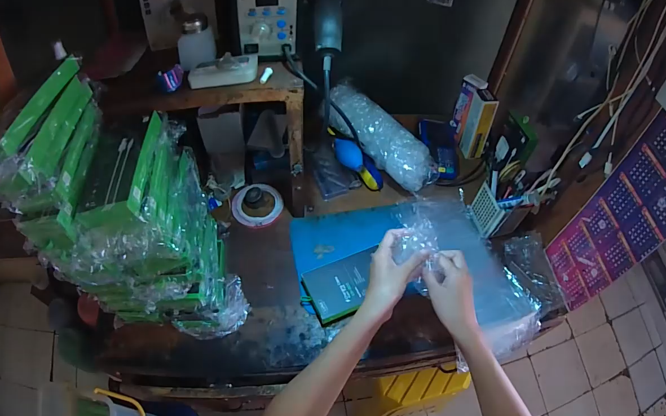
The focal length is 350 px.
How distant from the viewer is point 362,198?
0.716 m

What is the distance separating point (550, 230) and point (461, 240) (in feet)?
0.627

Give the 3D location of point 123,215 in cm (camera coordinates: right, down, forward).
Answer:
(-23.3, 0.8, 33.3)

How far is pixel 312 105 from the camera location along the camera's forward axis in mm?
822

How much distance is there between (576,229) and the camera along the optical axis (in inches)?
20.48

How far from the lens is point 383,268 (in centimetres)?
44.0

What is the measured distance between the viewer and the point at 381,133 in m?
0.660

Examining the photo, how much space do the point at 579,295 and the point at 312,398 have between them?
51.3 centimetres

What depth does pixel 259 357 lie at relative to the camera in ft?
1.680

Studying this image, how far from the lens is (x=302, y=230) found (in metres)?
0.673

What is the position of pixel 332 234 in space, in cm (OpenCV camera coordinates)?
(-0.2, 5.0, 66.0)

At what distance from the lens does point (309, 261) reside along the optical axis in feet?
2.035

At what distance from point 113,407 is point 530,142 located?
0.974 metres

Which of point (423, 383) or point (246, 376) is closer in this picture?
point (246, 376)

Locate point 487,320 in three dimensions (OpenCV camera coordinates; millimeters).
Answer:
(274, 206, 559)

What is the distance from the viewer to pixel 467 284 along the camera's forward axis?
0.406 meters

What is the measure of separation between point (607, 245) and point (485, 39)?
574 millimetres

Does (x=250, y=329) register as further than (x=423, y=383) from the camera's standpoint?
No

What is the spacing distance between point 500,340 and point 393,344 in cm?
20.1

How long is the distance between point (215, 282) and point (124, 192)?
0.240 m
